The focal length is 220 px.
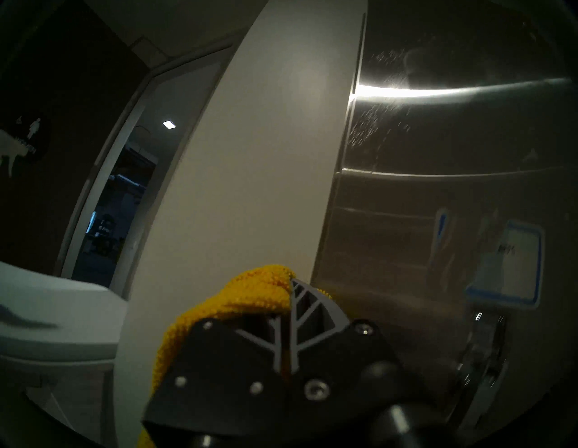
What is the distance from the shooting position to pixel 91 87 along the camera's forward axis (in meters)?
1.089

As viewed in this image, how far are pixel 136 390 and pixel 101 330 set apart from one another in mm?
178

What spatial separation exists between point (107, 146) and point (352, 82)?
5.492 ft

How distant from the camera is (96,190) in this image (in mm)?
1295

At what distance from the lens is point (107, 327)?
38.4cm

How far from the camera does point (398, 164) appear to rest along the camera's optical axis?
0.573 feet

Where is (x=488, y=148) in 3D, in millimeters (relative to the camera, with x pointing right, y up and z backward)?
(164, 60, -148)

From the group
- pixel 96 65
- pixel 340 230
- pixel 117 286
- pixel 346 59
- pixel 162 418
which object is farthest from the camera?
pixel 117 286

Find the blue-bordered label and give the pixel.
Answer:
(507, 265)

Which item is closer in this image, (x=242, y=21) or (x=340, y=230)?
(x=340, y=230)

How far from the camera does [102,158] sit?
129.1 centimetres

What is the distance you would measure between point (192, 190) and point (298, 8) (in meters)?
0.499

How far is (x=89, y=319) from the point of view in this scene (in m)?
0.386

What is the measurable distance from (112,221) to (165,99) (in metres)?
2.259

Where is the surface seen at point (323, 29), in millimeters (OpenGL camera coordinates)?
(73, 361, -361)

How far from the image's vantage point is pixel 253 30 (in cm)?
47.4

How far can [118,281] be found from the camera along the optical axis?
3123 mm

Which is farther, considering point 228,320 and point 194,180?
point 194,180

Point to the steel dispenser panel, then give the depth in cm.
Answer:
(438, 156), 16.3 cm

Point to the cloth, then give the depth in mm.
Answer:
(249, 297), 83 mm
